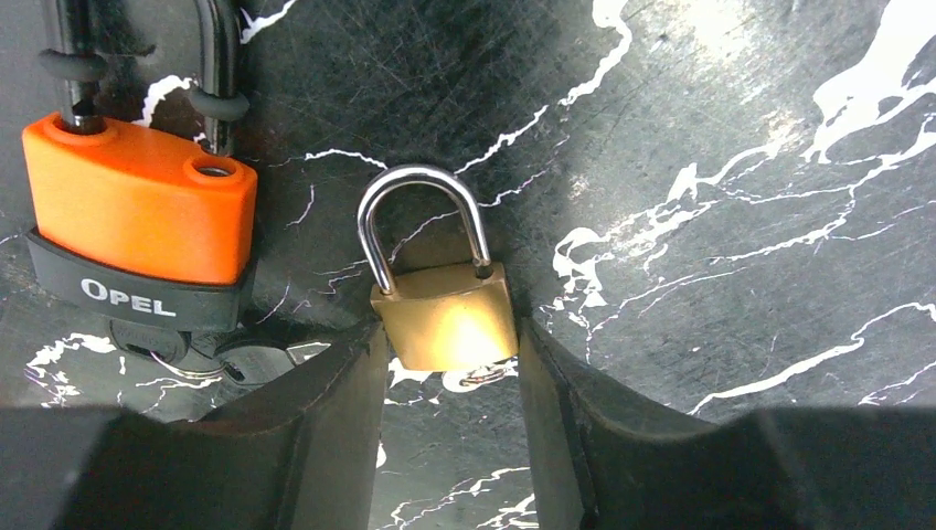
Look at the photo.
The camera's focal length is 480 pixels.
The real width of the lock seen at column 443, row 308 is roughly thirty-one millimetres.
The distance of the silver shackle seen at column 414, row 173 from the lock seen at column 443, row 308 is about thirty-eight millimetres.
